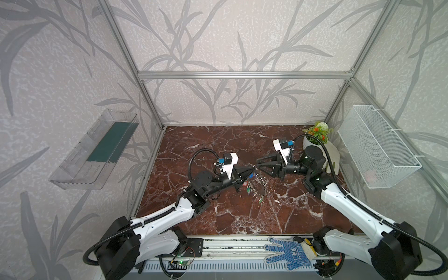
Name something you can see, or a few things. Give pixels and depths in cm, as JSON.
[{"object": "green circuit board", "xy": [182, 262], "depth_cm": 71.7}, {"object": "white wire mesh basket", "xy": [379, 162], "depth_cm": 78.8}, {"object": "blue dotted work glove", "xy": [295, 255], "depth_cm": 72.6}]
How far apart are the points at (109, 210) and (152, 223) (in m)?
0.477
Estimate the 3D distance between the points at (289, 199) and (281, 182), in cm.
9.8
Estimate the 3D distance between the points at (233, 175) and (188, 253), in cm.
42.6
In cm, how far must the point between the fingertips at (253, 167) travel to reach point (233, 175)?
9.5
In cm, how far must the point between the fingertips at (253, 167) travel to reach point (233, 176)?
9.7
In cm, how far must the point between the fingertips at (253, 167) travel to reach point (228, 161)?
12.7
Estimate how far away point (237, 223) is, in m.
0.822
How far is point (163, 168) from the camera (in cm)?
101.8
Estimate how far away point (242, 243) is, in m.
0.774
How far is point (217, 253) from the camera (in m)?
0.738
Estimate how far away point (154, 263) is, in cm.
71.7
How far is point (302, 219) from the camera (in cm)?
83.4
